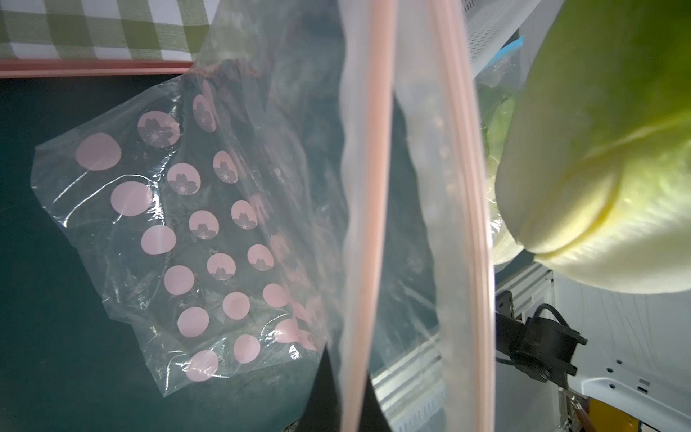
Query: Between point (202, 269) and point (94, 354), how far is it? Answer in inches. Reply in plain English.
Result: Close to 4.3 in.
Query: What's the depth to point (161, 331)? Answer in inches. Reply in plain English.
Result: It's 9.2 in away.
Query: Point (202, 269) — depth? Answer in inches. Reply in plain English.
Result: 9.7 in or so.
